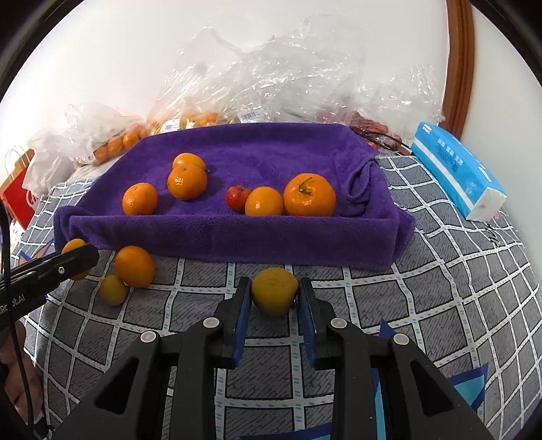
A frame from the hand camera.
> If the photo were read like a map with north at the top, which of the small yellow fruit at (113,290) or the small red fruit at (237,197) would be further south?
the small yellow fruit
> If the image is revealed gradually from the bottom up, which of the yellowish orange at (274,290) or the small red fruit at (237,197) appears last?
the small red fruit
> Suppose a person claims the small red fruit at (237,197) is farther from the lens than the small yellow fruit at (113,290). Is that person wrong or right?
right
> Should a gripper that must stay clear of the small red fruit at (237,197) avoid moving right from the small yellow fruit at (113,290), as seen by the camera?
yes
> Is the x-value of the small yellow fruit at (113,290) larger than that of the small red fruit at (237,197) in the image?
no
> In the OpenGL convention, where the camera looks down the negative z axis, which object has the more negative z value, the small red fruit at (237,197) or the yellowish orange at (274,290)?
the small red fruit
